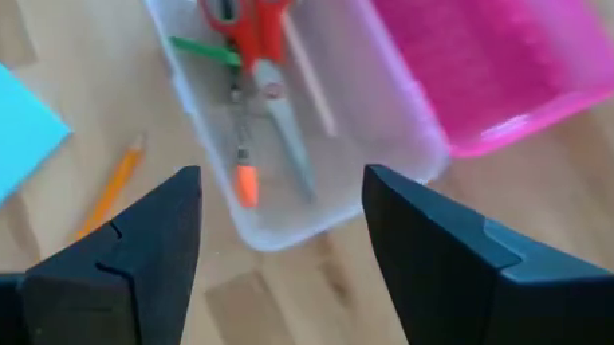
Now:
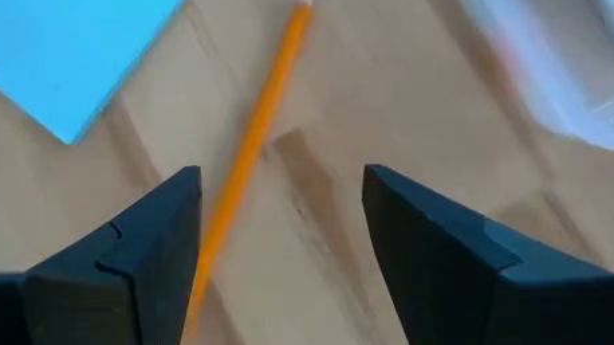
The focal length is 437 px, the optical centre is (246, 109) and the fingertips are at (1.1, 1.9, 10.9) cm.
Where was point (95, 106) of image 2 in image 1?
[4, 193]
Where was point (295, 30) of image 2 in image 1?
[126, 161]
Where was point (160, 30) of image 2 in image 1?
[51, 151]
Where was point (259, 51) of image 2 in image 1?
[106, 172]
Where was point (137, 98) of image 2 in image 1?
[30, 193]
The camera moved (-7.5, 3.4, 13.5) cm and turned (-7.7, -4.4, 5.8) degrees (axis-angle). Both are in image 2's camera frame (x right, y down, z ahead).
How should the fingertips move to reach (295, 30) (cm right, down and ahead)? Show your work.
Match in image 1: (126, 161)
Lens distortion: small
Without the rotation = (126, 161) rotated by (7.7, 4.4, -5.8) degrees = (165, 112)
Shift in x = 165 - 295 = -130 px
Pixels from centre = 165 - 246 = -81 px
Depth = (focal length * move right - pixels from centre * move ahead) / shift = (437 * (-7.5) - (-81) * 13.5) / (-130) = (-3277.5 - (-1093.5)) / (-130) = -2184 / (-130) = 16.8 cm
Right of the camera = (x - centre x) * depth / focal length = (295 - 246) * 16.8 / 437 = 1.9 cm
Down from the camera = (y - centre y) * depth / focal length = (30 - 109) * 16.8 / 437 = -3.0 cm
Offset = (right, down, depth) - fingertips = (1.9, -3.0, 16.8) - (1.1, 1.9, 10.9) = (0.8, -4.9, 5.9) cm
Between the fingers? no
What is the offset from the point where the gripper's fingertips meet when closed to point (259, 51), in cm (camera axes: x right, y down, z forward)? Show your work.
Match in image 1: (106, 172)
Lens distortion: small
Without the rotation = (106, 172) rotated by (7.7, 4.4, -5.8) degrees = (147, 124)
Shift in x = 147 - 259 = -112 px
Pixels from centre = 147 - 246 = -99 px
Depth = (focal length * move right - pixels from centre * move ahead) / shift = (437 * (-7.5) - (-99) * 13.5) / (-112) = (-3277.5 - (-1336.5)) / (-112) = -1941 / (-112) = 17.3 cm
Right of the camera = (x - centre x) * depth / focal length = (259 - 246) * 17.3 / 437 = 0.5 cm
Down from the camera = (y - centre y) * depth / focal length = (51 - 109) * 17.3 / 437 = -2.3 cm
Offset = (right, down, depth) - fingertips = (0.5, -2.3, 17.3) - (1.1, 1.9, 10.9) = (-0.6, -4.2, 6.4) cm
Between the fingers? no
